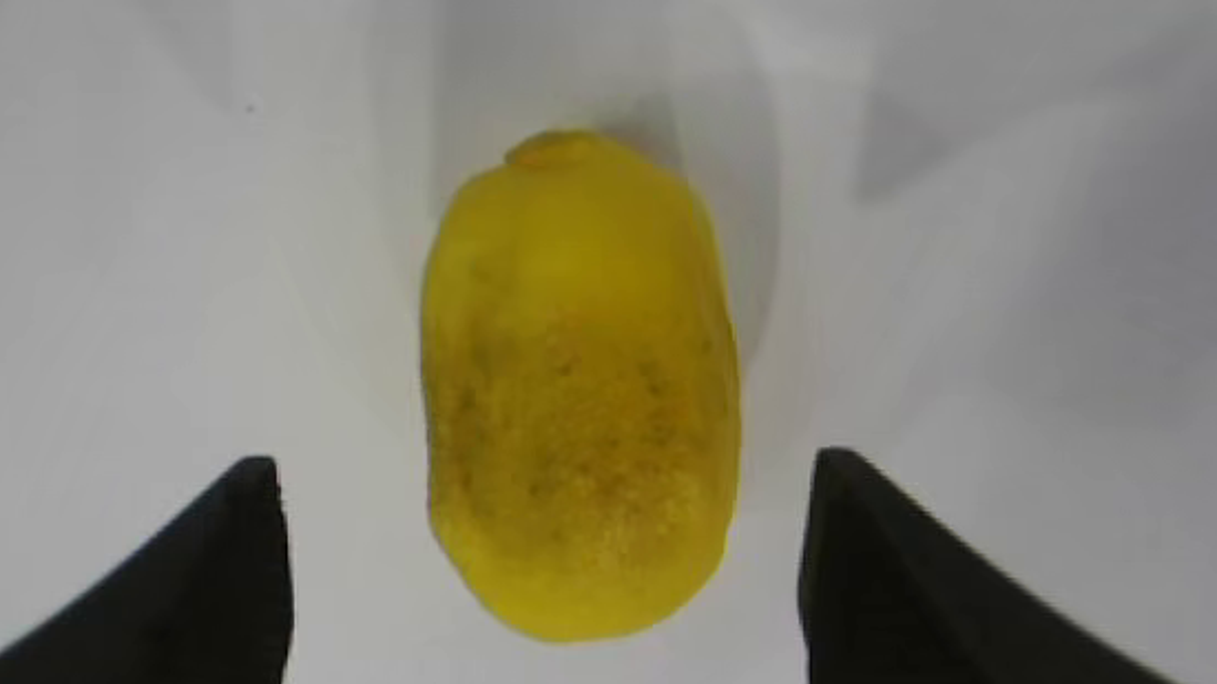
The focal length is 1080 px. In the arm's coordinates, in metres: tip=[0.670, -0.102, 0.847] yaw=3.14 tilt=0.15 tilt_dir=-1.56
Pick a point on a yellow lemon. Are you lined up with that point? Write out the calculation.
Yellow lemon: at (580, 386)
Spot straight below the gripper: (540, 502)
Offset right in the image ≈ 0.005 m
Offset up in the image ≈ 0.014 m
Image right, in the arm's axes = (cos(yaw), sin(yaw)) = (cos(3.14), sin(3.14)) = (-1.000, 0.002)
Image up, in the arm's axes = (-sin(yaw), cos(yaw)) = (-0.002, -1.000)
Move = offset right × image right + offset up × image up = 0.005 × (-1.000, 0.002) + 0.014 × (-0.002, -1.000) = (-0.005, -0.014) m
Target = tip + move = (0.670, -0.102) + (-0.005, -0.014) = (0.665, -0.116) m
Distance to move = √((-0.005)² + (-0.014)²) = 0.015 m
Lined up (within 0.02 m)? 0.015 < 0.02, so yes
